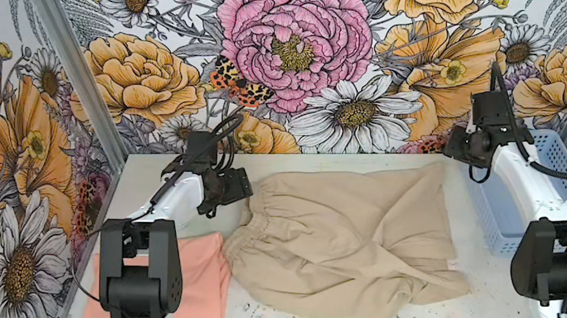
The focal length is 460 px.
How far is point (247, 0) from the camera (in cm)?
95.1
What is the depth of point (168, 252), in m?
0.599
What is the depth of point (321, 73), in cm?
108.3
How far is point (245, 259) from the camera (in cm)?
98.6
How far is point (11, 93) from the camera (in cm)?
84.4
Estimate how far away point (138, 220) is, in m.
0.617
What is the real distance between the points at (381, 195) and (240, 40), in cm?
48.2
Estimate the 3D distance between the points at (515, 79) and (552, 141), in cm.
21.5
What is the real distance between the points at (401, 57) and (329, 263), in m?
0.494
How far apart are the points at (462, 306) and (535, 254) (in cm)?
35.5
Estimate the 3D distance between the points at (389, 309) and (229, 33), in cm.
67.8
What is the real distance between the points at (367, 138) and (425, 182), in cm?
20.8
